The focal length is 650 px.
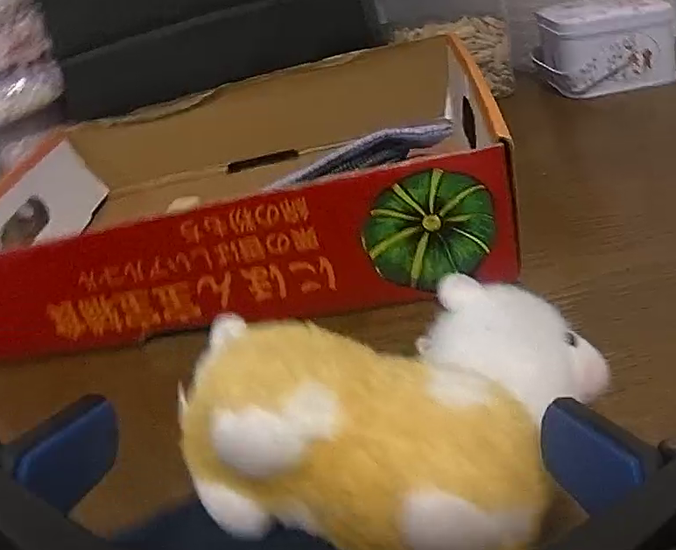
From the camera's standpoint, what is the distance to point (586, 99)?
0.468m

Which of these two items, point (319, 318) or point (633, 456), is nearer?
point (633, 456)

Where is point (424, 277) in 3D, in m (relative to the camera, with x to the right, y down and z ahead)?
(0.039, 0.001, 0.294)

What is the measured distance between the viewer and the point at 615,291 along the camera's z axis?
272 mm

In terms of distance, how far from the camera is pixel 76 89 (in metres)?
0.497

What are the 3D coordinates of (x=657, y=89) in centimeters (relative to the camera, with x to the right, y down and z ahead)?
(25.1, -14.3, 45.3)

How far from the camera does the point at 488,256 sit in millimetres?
287

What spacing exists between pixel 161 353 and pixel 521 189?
223 millimetres

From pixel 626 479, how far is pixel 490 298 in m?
0.084

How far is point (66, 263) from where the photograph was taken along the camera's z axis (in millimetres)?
299

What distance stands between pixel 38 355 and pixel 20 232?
0.120 m

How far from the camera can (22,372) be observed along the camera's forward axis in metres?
0.334

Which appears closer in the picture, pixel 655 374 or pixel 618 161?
pixel 655 374

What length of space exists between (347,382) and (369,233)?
0.143m

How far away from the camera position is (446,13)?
0.480 meters

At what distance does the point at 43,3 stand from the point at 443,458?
0.497 metres

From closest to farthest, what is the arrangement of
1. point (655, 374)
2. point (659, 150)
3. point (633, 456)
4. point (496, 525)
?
point (633, 456), point (496, 525), point (655, 374), point (659, 150)

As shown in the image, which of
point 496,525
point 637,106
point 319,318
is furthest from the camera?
point 637,106

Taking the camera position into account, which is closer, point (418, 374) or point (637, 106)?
point (418, 374)

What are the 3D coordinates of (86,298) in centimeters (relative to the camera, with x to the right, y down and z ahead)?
(-12.7, 1.2, 31.2)

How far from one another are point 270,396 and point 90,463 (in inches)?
1.81

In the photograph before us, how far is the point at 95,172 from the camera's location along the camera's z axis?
1.712 feet

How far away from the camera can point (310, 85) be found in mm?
474
